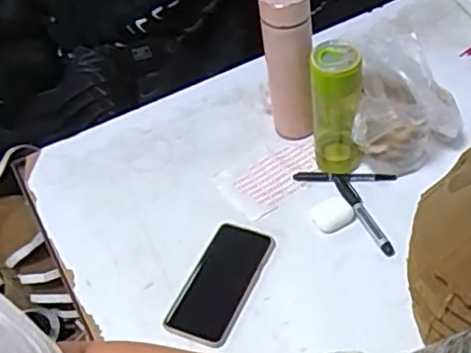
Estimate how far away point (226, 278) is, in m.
0.767
